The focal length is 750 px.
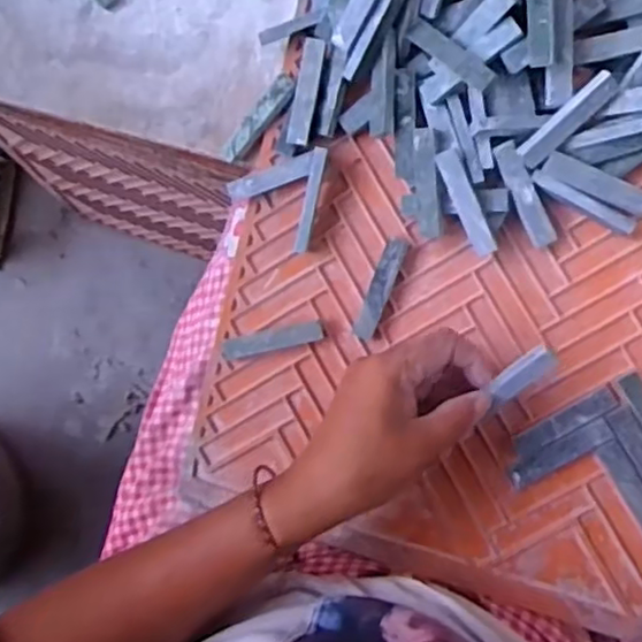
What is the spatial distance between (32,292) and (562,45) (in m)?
0.70

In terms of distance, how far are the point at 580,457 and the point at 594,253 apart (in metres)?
0.12

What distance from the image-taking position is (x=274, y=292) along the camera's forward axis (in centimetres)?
47.1

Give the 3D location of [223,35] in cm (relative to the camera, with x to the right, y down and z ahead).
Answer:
(-6.1, -18.0, 47.2)

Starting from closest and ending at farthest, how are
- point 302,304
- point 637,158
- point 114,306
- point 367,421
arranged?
1. point 367,421
2. point 637,158
3. point 302,304
4. point 114,306

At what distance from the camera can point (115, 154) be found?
0.67 m

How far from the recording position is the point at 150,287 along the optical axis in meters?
0.93

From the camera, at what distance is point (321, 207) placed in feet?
1.53

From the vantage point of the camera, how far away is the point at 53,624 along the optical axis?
0.36 m

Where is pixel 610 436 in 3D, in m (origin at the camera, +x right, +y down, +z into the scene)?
(0.164, 0.066, 0.424)

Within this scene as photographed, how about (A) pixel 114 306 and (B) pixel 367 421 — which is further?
(A) pixel 114 306

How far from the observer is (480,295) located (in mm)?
448

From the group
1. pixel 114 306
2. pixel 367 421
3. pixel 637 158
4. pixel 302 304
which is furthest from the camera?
pixel 114 306

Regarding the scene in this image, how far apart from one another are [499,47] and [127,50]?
0.771 feet

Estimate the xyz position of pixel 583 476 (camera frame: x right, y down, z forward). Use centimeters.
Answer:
(15.2, 9.0, 43.3)

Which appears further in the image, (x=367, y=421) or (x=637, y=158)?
(x=637, y=158)

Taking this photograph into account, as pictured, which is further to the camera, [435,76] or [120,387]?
[120,387]

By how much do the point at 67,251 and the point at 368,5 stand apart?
60.3cm

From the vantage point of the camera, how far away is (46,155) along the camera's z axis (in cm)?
73.3

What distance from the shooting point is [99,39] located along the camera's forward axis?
18.95 inches

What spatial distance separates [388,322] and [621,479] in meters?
0.16

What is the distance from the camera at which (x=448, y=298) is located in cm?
45.2

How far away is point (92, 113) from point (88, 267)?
0.46 metres
